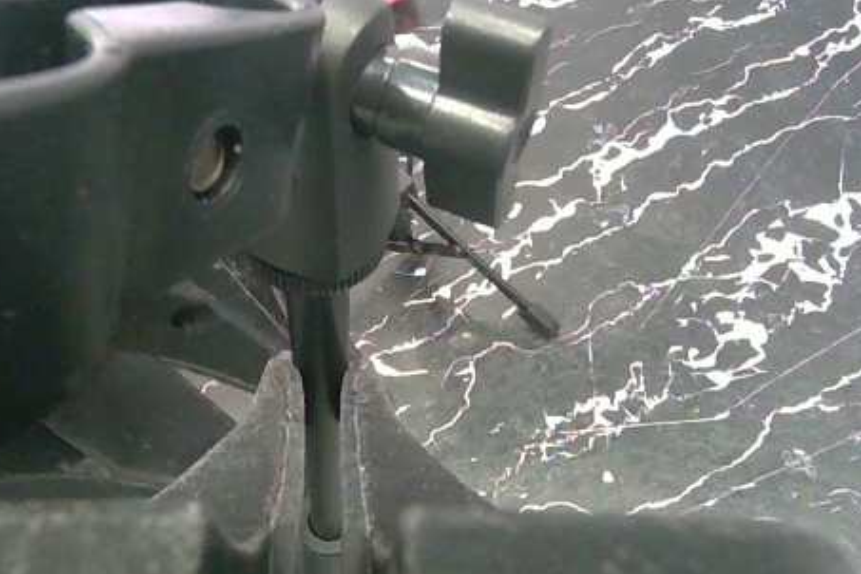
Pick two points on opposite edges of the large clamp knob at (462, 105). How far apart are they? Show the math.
Physical size ≈ 2.5 cm
Opposite edges: (361, 76), (531, 125)
Apparent size = √((531 - 361)² + (125 - 76)²) = 177 px
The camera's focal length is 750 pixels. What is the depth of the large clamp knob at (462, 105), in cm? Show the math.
Distance from the camera = focal length · physical size / apparent size = 750 · 2.5 / 177 = 10.6 cm
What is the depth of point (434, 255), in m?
0.447
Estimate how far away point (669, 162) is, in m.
0.434
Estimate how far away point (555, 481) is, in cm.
35.7
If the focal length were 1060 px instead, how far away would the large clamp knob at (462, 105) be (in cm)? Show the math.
Distance from the camera = focal length · physical size / apparent size = 1060 · 2.5 / 177 = 15.0 cm
